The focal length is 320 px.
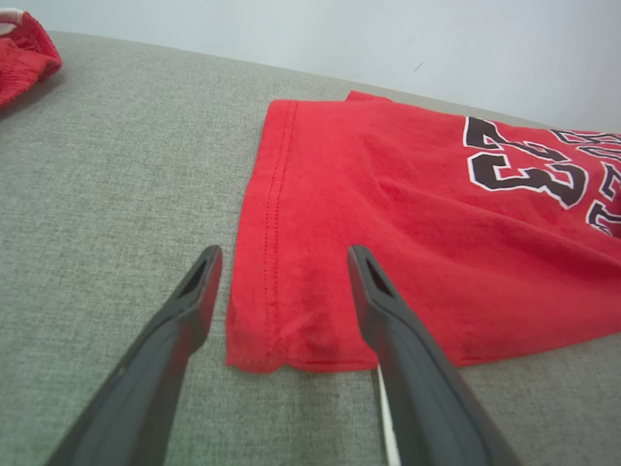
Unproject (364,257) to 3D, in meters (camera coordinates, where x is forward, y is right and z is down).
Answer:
(0.099, 0.016, 0.007)

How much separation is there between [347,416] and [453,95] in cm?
60.5

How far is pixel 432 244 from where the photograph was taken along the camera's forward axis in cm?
16.7

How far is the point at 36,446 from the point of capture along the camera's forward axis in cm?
8.2

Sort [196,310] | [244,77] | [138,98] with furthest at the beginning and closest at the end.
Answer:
[244,77], [138,98], [196,310]

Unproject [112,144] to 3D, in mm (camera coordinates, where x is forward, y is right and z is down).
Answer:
(160, -107, -48)

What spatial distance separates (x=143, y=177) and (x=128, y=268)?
0.053m

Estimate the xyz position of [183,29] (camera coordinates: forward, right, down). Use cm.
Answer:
(43.9, -18.6, -30.0)

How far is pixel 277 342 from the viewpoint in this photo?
0.115m

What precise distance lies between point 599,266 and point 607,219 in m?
0.052

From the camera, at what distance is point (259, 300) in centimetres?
12.3

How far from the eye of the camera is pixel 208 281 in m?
0.086

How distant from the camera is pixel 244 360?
109 millimetres

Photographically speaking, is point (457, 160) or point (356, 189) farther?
point (457, 160)

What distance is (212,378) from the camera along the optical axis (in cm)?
10.6

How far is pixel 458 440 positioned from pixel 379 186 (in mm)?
138

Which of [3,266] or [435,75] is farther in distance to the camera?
[435,75]

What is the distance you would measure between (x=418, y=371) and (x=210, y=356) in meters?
0.072

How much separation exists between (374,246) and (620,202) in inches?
7.28

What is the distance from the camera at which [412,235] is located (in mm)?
167

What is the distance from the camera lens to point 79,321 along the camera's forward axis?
103mm

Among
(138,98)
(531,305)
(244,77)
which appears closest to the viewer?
(531,305)
